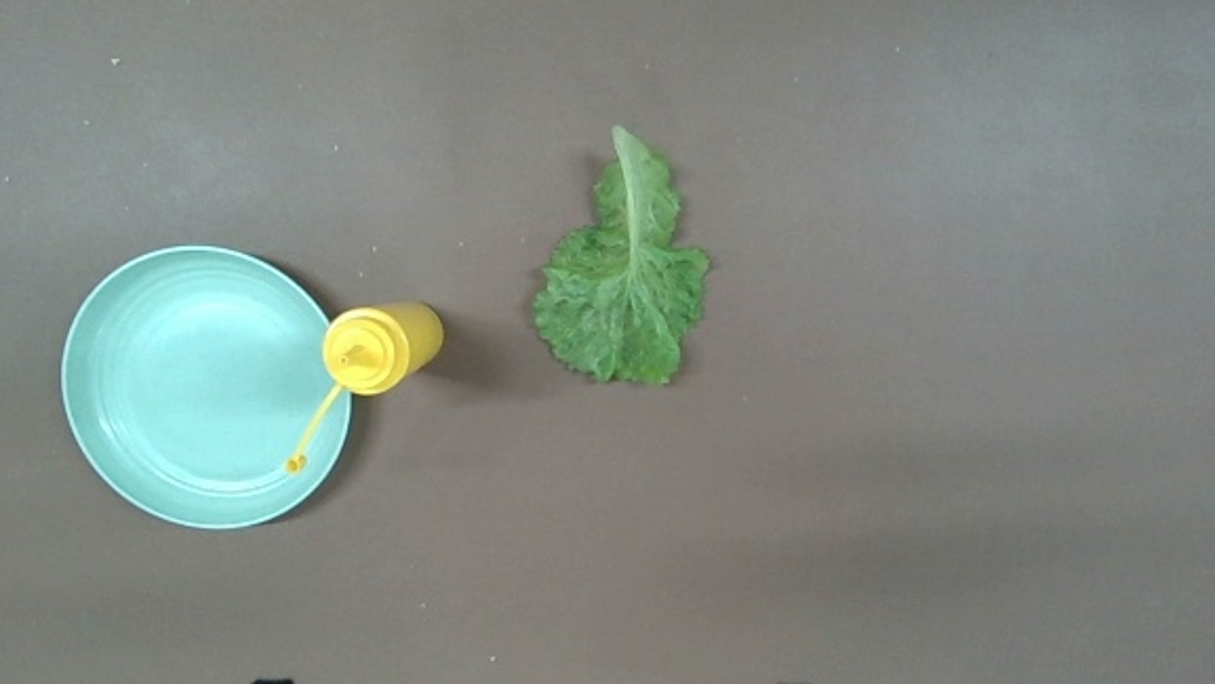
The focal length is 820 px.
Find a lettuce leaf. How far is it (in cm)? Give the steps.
Location: (626, 289)
Edge pixels: (582, 373), (676, 189)
Span in the image = √((676 - 582)² + (373 - 189)²) = 207 px
Actual span ≈ 14.3 cm
Distance = focal length × actual span / span in the image = 820 × 14.3 / 207 = 56.6 cm
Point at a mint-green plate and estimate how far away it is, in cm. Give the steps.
Location: (203, 390)
Edge pixels: (162, 249), (244, 527)
Span in the image = √((244 - 162)² + (527 - 249)²) = 290 px
Actual span ≈ 20.0 cm
Distance = focal length × actual span / span in the image = 820 × 20.0 / 290 = 56.6 cm
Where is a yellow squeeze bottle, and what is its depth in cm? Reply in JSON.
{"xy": [384, 346], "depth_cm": 43.2}
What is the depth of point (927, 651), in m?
0.633
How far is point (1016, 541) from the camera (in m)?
0.619
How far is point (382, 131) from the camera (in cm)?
55.8
